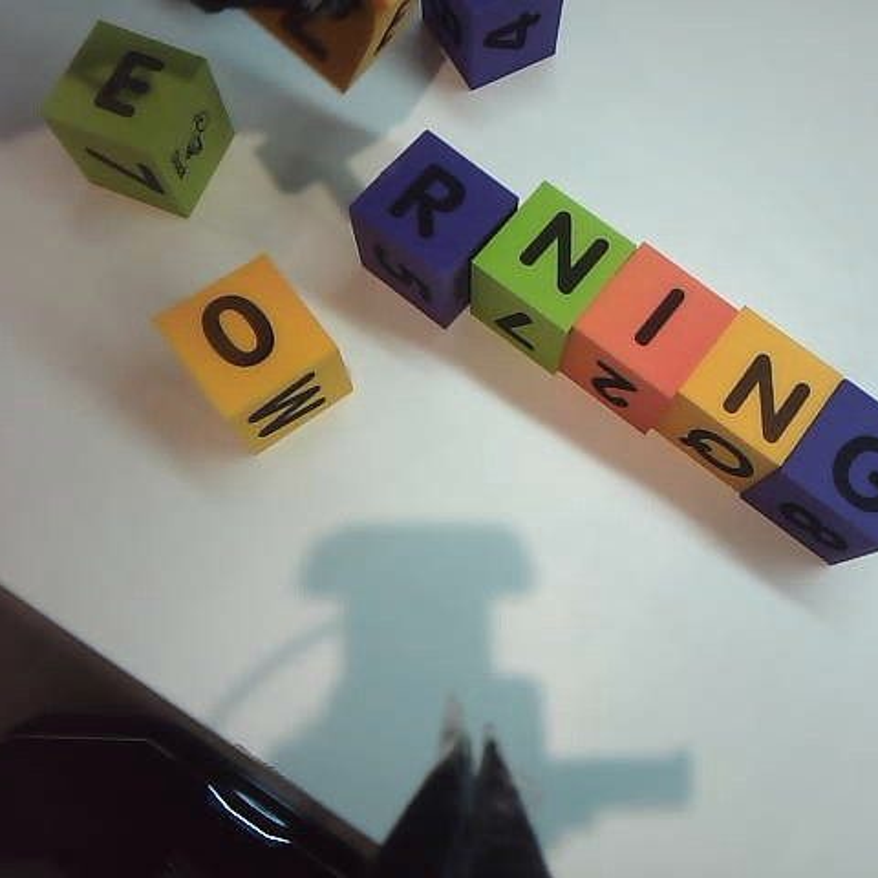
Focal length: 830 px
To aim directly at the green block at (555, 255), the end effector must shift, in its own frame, down.
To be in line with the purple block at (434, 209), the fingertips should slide 4.4 centimeters to the left.
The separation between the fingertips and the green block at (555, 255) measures 26.6 centimeters.
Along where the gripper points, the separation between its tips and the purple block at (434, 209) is 27.3 centimeters.
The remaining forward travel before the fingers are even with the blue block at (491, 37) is 36.5 centimeters.
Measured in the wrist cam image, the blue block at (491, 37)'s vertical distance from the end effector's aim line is 3.7 centimeters up.
